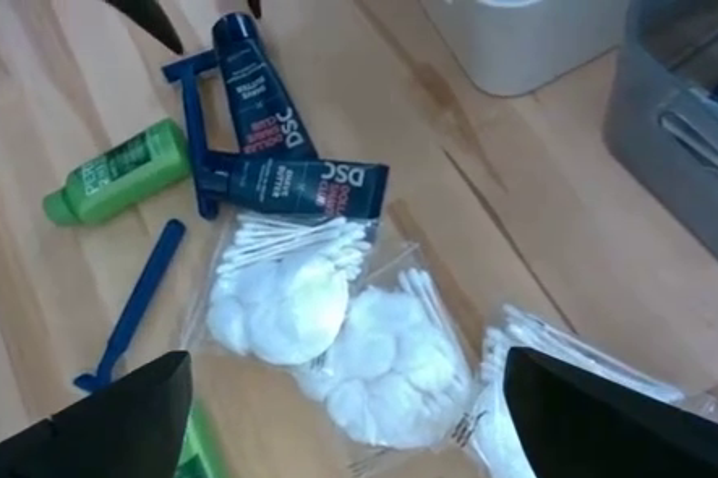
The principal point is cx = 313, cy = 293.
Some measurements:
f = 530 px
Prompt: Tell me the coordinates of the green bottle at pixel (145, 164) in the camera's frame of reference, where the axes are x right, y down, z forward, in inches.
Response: -3.9, -3.0, 12.4

